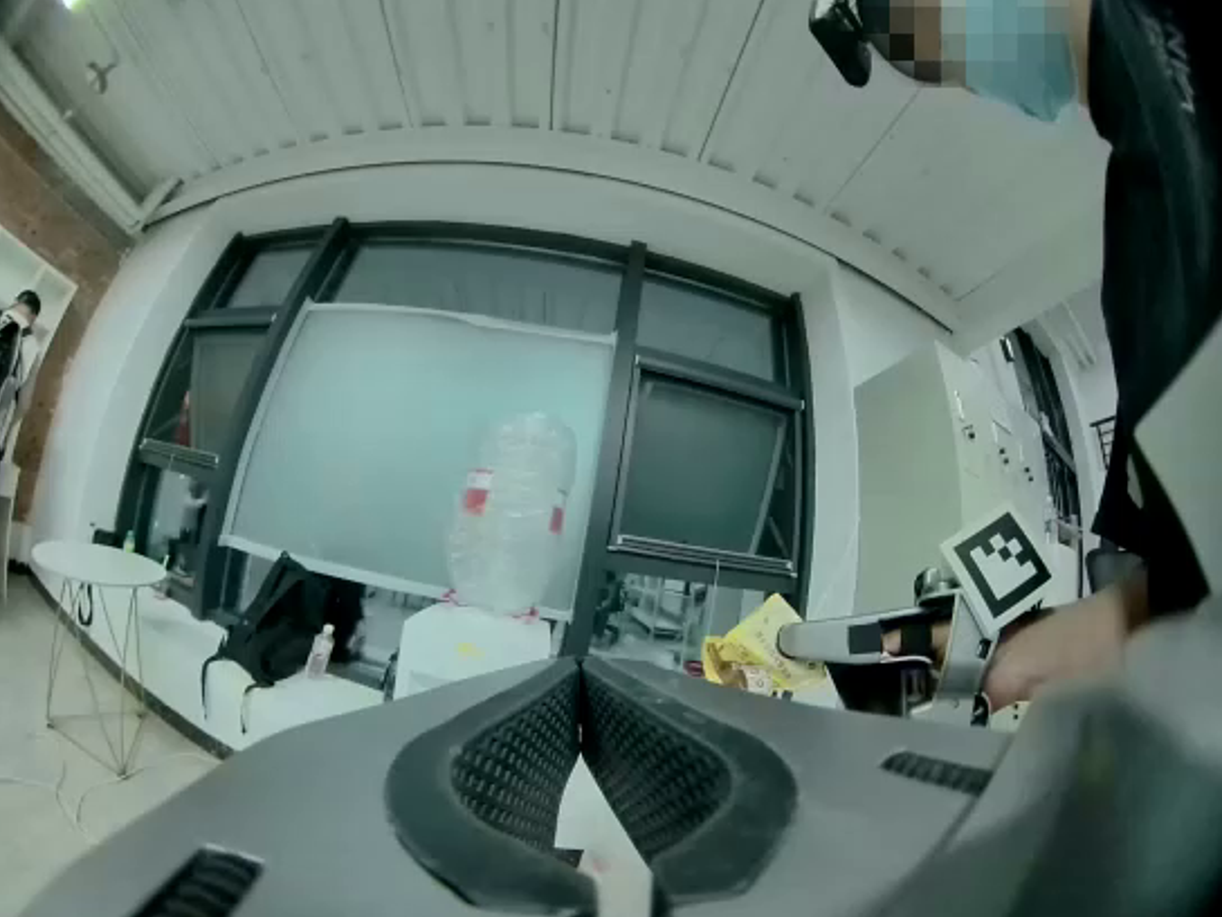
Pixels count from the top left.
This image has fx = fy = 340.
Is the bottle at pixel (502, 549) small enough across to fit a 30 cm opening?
yes
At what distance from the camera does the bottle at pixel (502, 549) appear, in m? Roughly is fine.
0.71 m
